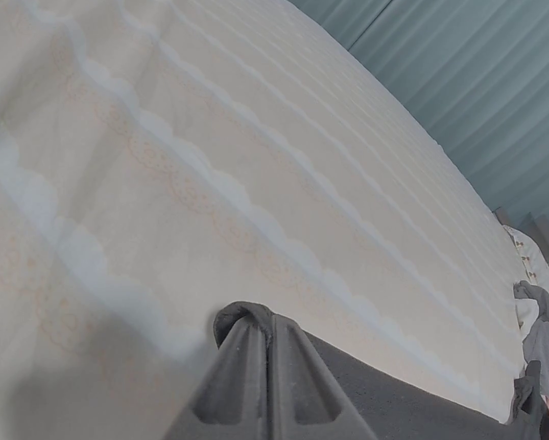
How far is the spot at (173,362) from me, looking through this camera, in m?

0.089 meters

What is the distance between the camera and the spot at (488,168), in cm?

123.9 centimeters

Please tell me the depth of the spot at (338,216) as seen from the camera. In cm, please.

20.5 centimeters

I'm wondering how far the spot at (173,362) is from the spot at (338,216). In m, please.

0.155 meters

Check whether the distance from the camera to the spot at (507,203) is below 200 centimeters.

Yes

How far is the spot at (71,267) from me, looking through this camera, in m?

0.081 meters

